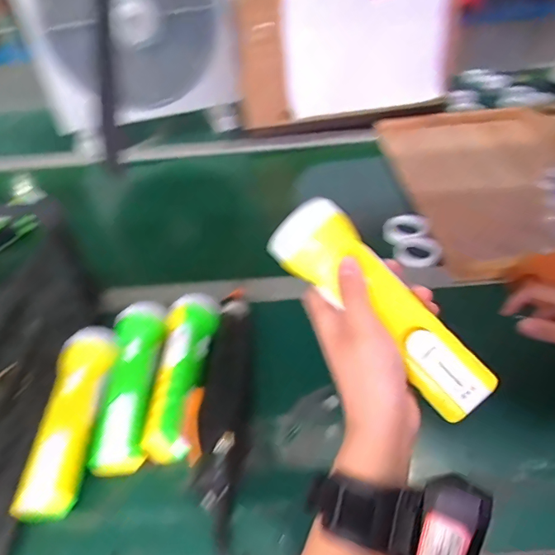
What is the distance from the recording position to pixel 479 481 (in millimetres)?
400

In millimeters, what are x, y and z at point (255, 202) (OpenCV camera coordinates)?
(-49, -169, 1044)

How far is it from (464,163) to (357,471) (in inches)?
35.56

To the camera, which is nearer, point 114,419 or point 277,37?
point 114,419

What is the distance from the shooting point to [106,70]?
3.320ft

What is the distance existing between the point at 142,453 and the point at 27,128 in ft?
4.194

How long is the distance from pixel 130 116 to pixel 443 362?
0.996 meters

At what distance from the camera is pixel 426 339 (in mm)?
295

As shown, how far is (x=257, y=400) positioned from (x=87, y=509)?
17.8cm

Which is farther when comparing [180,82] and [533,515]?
[180,82]

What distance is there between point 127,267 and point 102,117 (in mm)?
372

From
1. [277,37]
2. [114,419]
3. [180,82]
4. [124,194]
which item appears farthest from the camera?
[124,194]

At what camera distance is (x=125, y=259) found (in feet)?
3.945

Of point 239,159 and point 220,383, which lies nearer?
point 220,383

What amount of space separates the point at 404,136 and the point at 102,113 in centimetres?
69.6

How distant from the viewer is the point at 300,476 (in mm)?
415

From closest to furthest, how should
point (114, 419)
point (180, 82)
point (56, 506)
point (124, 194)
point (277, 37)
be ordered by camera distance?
point (56, 506)
point (114, 419)
point (277, 37)
point (180, 82)
point (124, 194)

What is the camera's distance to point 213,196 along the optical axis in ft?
3.469

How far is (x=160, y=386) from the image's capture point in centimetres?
44.2

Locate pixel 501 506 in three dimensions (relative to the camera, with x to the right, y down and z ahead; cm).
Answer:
(19.1, 19.5, 39.3)

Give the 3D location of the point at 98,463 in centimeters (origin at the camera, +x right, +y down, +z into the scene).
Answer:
(-15.6, 16.3, 40.4)

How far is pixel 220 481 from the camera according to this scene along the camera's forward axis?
1.233 feet

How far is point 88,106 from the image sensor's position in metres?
1.071
